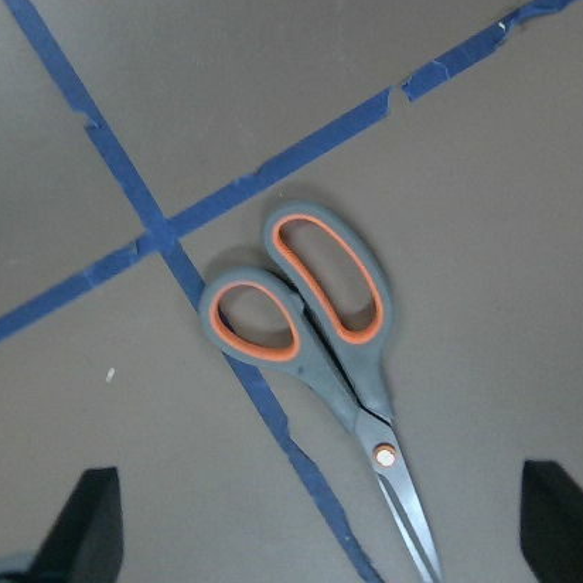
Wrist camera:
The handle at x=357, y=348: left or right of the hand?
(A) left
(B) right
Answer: (B)
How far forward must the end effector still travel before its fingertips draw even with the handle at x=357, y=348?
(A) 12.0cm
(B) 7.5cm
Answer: (A)
